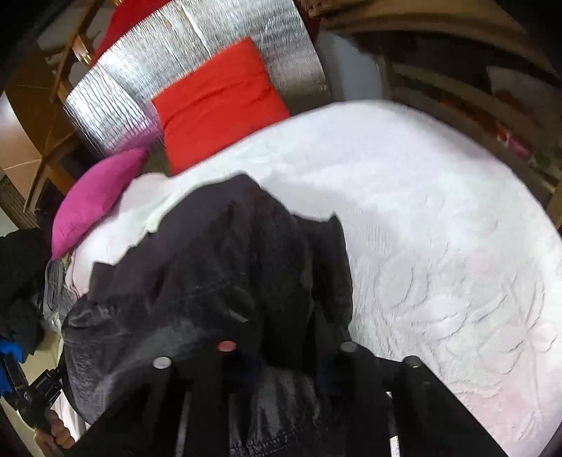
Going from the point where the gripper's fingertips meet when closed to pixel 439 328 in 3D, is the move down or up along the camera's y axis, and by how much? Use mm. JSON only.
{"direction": "down", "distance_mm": 23}

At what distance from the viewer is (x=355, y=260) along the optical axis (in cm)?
18.2

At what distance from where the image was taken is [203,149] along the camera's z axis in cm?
49.8

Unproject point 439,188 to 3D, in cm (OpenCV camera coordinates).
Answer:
(17.0, -6.4, 18.6)

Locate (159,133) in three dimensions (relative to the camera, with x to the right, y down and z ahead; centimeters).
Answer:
(-48.6, -44.1, 65.1)

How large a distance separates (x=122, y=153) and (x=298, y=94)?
627 millimetres

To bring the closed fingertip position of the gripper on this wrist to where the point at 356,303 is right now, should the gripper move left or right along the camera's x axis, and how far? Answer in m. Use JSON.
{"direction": "right", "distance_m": 0.056}

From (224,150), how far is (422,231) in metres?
0.45

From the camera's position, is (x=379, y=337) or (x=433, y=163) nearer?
(x=379, y=337)

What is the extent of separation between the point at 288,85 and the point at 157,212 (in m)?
0.57

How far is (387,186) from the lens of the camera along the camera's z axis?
0.22m

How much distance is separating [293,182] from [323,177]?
4.1 centimetres

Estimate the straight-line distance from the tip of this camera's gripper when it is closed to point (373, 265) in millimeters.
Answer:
89

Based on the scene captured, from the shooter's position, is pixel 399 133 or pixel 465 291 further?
pixel 399 133

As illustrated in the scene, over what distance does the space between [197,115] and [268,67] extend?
281mm

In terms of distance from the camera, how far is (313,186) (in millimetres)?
259

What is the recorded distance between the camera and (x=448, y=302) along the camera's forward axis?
12.7cm

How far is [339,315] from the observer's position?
138 mm

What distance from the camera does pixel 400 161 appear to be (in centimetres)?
23.0

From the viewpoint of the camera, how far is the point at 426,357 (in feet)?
0.37

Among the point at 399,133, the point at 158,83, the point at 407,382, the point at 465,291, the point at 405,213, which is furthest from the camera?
the point at 158,83

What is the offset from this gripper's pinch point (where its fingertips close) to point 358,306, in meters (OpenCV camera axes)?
(0.057, 0.009, 0.029)

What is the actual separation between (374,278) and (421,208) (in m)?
0.09

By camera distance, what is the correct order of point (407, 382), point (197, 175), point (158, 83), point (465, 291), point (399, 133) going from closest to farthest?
1. point (407, 382)
2. point (465, 291)
3. point (399, 133)
4. point (197, 175)
5. point (158, 83)

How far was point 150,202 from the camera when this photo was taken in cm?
43.4

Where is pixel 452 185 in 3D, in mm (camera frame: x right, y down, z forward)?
(190, -70, 182)

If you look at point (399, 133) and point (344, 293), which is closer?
point (344, 293)
